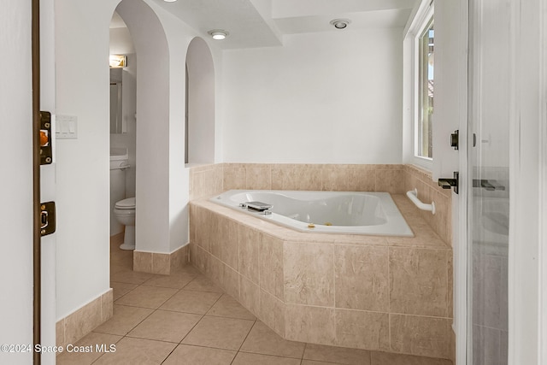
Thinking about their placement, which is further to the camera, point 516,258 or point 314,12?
point 314,12

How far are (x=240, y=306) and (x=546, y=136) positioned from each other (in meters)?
2.02

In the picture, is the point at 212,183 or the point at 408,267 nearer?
the point at 408,267

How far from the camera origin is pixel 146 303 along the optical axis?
7.74ft

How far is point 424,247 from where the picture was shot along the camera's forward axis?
5.74ft

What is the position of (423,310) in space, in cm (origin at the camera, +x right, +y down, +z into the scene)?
(72, 61, 176)

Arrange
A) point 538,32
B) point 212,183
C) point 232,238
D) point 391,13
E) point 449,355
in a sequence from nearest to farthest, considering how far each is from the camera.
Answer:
point 538,32, point 449,355, point 232,238, point 391,13, point 212,183

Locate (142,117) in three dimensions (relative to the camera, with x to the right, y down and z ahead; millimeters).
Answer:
(-1044, -517, 2928)

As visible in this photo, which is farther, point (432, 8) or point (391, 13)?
point (391, 13)

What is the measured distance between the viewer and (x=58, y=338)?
1.80 meters

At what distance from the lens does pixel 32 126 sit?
52 centimetres

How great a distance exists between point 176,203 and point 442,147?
2.06 m

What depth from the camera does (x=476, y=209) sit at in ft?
3.77

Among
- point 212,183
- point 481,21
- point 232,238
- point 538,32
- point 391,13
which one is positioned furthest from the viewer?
point 212,183

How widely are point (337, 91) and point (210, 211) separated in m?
1.81

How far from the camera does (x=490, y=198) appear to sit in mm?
1018

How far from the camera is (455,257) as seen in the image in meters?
1.44

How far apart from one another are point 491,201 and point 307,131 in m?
2.85

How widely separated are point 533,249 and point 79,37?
6.91 ft

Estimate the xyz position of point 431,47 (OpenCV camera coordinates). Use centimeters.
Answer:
(120, -102, 279)

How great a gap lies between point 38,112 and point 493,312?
111cm

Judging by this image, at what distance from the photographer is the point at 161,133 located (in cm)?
288

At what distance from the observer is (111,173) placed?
13.5ft
